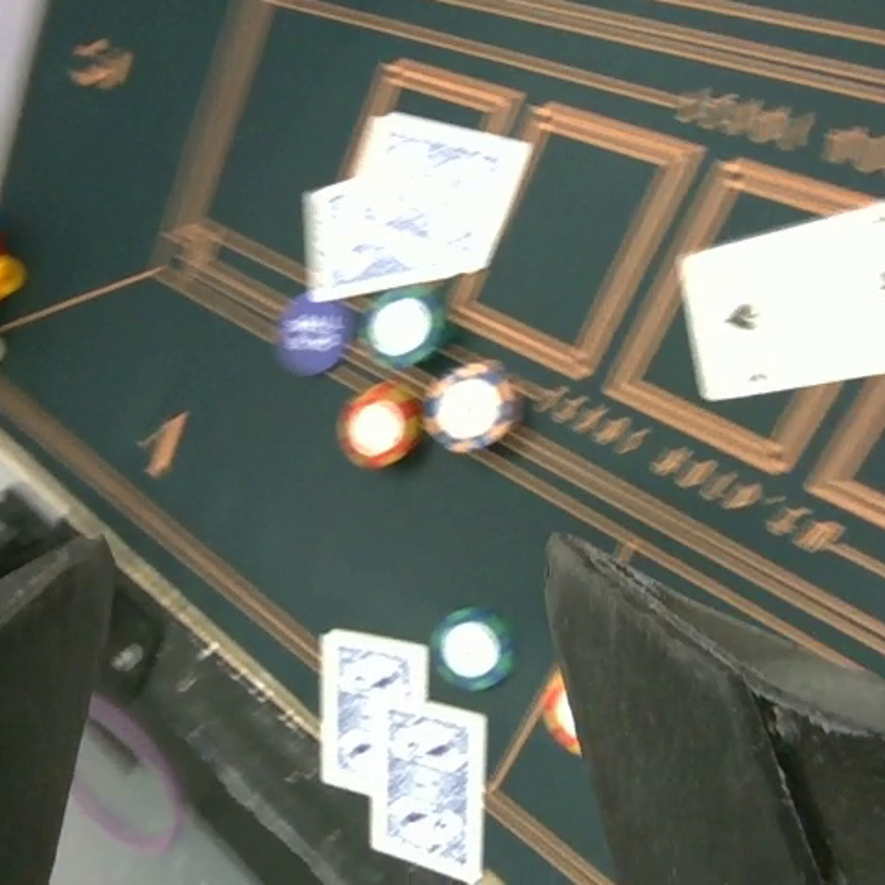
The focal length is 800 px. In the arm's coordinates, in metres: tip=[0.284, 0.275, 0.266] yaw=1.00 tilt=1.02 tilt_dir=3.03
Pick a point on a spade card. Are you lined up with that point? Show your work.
Spade card: at (826, 303)
Spot straight below the gripper: (659, 538)
Gap right in the picture ≈ 0.067 m
Gap up in the picture ≈ 0.094 m
Picture right, in the arm's axes = (cos(yaw), sin(yaw)) = (cos(1.00), sin(1.00)) = (0.540, 0.841)
Picture up, in the arm's axes = (-sin(yaw), cos(yaw)) = (-0.841, 0.540)
Move = gap right × picture right + gap up × picture up = 0.067 × (0.540, 0.841) + 0.094 × (-0.841, 0.540) = (-0.043, 0.107) m
New position = tip + move = (0.284, 0.275) + (-0.043, 0.107) = (0.241, 0.382) m
Distance to move = √((-0.043)² + 0.107²) = 0.115 m
Lined up (within 0.02 m)? 0.115 ≥ 0.02, so no
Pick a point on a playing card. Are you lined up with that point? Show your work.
Playing card: at (424, 821)
Spot straight below the gripper: (659, 538)
Gap right in the picture ≈ -0.125 m
Gap up in the picture ≈ -0.157 m
Picture right, in the arm's axes = (cos(yaw), sin(yaw)) = (cos(1.00), sin(1.00)) = (0.540, 0.841)
Picture up, in the arm's axes = (-sin(yaw), cos(yaw)) = (-0.841, 0.540)
Move = gap right × picture right + gap up × picture up = -0.125 × (0.540, 0.841) + (-0.157) × (-0.841, 0.540) = (0.065, -0.190) m
New position = tip + move = (0.284, 0.275) + (0.065, -0.190) = (0.349, 0.085) m
Distance to move = √(0.065² + (-0.190)²) = 0.201 m
Lined up (within 0.02 m)? 0.201 ≥ 0.02, so no
